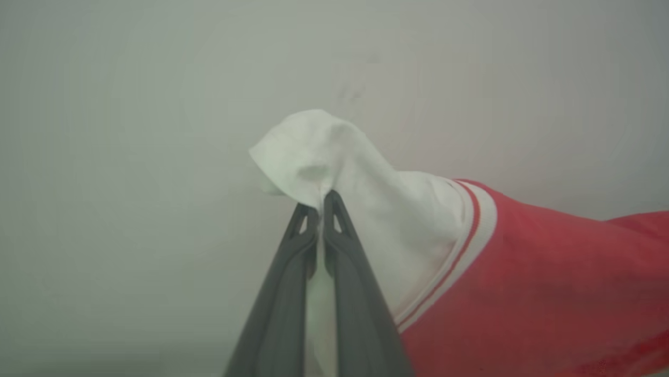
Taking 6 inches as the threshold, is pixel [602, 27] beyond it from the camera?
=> yep
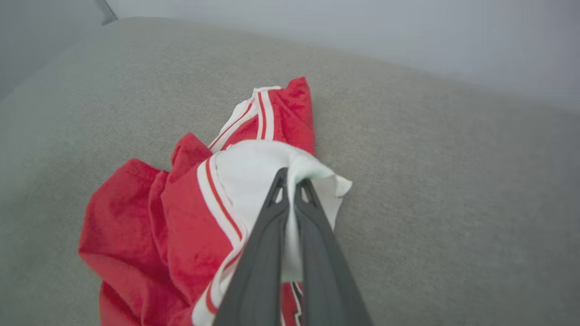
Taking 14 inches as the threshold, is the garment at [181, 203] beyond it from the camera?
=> nope
